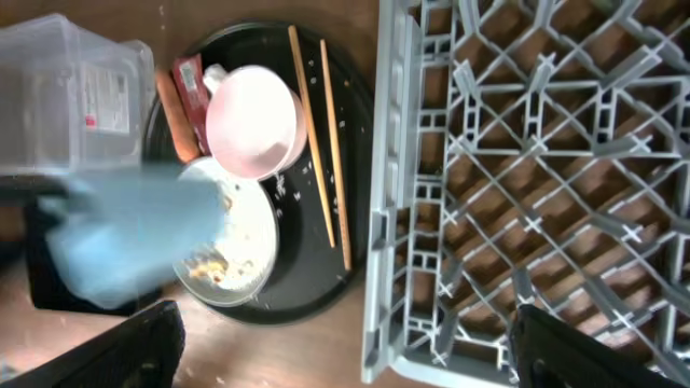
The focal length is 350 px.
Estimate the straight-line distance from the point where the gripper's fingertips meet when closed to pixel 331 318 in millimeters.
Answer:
325

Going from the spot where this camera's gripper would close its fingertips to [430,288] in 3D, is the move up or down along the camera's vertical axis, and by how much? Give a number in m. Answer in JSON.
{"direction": "down", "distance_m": 0.061}

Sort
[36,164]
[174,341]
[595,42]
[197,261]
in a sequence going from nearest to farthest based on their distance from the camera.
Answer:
[174,341]
[595,42]
[197,261]
[36,164]

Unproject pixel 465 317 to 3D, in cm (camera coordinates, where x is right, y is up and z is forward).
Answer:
(12.0, -12.1, 33.8)

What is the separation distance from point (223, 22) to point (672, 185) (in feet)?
1.617

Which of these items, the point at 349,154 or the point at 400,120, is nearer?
the point at 400,120

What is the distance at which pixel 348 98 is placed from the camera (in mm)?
373

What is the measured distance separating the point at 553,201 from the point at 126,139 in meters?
0.523

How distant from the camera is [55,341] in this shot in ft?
2.096

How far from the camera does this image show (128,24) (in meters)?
0.521

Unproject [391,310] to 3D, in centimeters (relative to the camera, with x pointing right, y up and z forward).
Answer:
(4.8, -11.4, 33.7)

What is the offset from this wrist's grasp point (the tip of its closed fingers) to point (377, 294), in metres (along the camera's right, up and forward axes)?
(0.029, -0.047, 0.184)

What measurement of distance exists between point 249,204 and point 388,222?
8.24 inches

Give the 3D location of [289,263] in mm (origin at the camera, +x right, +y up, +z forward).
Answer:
(-63, -85, 418)

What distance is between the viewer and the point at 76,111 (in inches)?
16.45

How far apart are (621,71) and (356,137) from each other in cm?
22.7

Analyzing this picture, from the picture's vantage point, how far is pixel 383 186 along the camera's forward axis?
268 millimetres

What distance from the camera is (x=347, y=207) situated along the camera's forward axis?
1.255ft

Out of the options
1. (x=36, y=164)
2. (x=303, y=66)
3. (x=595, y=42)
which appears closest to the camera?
(x=595, y=42)

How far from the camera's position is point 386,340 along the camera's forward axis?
0.305 m

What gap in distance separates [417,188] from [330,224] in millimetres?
105

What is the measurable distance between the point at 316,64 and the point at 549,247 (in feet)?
0.965

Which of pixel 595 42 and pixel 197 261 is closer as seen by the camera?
pixel 595 42

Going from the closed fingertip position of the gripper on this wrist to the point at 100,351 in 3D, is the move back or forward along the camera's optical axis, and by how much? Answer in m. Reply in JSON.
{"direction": "back", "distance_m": 0.030}

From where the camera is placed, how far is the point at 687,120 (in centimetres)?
25.6

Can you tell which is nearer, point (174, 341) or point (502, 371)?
point (174, 341)

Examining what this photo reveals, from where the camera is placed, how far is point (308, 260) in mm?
407
